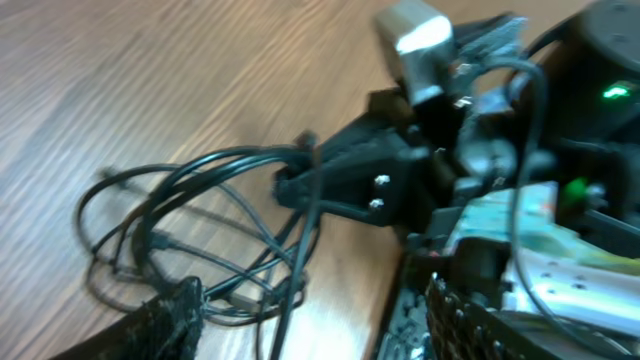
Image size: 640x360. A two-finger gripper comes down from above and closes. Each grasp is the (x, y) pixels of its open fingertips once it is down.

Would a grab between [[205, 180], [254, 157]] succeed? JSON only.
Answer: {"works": false, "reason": "too_narrow"}

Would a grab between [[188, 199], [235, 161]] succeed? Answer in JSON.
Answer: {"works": false, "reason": "finger_hits_object"}

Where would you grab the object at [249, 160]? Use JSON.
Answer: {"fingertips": [[195, 153], [231, 204]]}

